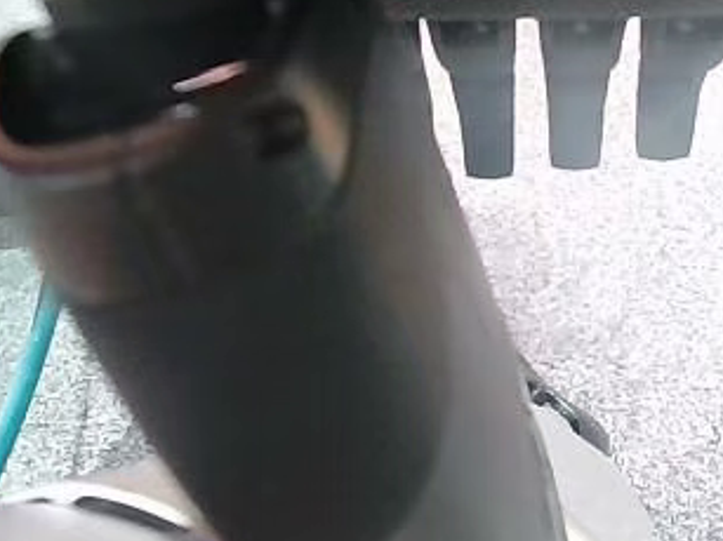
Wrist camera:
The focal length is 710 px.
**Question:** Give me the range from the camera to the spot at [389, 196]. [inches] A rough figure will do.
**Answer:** Depth: 3 inches.

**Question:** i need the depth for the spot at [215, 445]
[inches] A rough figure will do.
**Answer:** That's 3 inches.

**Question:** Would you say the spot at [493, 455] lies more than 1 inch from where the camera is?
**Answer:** yes

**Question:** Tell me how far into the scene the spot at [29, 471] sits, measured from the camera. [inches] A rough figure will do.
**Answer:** 25 inches or so.

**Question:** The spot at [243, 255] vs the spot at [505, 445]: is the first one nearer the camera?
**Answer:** yes

